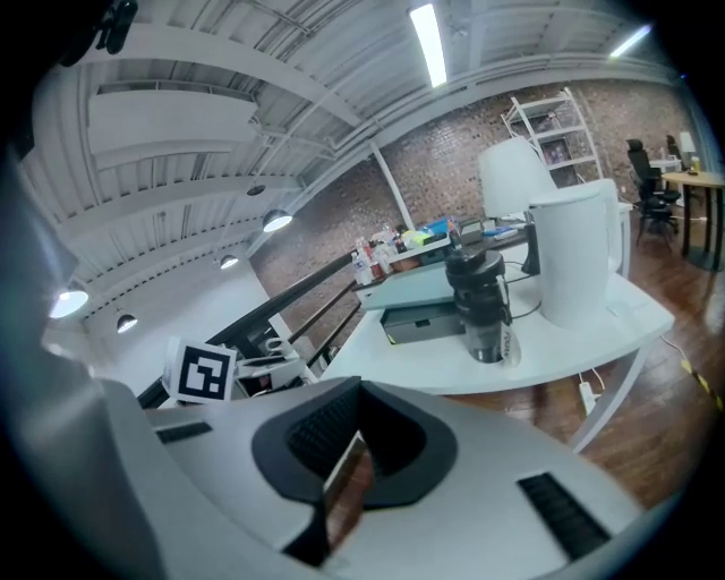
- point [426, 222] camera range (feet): 9
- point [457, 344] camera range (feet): 1
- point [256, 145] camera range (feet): 6
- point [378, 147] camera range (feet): 8
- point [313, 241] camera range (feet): 13
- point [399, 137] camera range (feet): 8
